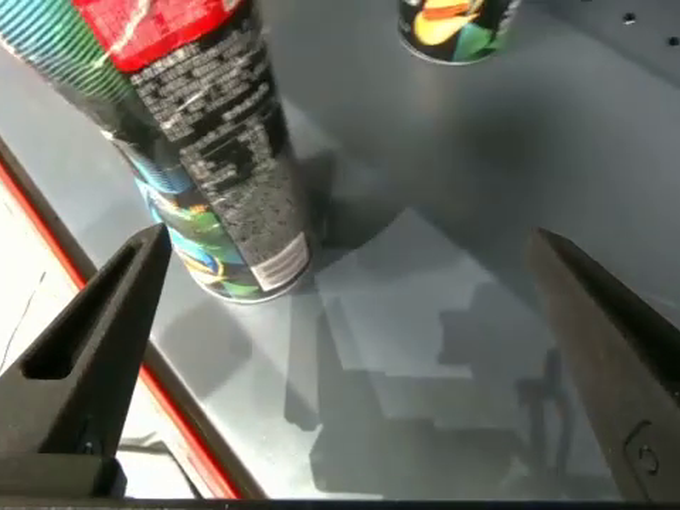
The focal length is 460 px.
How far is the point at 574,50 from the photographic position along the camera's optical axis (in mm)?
274

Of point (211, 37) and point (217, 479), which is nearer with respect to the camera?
point (211, 37)

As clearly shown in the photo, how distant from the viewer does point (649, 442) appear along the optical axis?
0.260 ft

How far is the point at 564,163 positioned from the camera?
247mm

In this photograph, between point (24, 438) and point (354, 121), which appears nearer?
point (24, 438)

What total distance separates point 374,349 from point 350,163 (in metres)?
0.103

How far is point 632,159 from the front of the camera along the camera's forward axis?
246mm

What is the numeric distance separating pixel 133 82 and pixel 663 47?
279 mm

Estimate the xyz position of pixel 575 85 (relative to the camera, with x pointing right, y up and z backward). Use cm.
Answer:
(13.2, 9.5, -26.5)

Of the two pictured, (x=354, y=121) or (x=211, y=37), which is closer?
(x=211, y=37)

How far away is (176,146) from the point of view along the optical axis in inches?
4.00

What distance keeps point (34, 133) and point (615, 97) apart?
1.129 feet

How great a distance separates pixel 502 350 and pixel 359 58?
189 mm

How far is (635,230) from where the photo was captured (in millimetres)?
232

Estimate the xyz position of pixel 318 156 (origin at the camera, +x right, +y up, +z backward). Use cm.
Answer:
(-1.3, 5.5, -25.9)

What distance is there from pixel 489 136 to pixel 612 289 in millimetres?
177

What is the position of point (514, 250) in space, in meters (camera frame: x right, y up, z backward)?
(0.086, 0.002, -0.231)

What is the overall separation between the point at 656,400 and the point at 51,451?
9.4cm

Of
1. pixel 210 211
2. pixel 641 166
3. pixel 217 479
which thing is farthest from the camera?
pixel 641 166

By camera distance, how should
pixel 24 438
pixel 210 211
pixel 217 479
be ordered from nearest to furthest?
pixel 24 438, pixel 210 211, pixel 217 479

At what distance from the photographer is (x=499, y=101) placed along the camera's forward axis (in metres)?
0.265

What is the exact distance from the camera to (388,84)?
0.275m

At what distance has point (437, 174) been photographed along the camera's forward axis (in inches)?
9.83
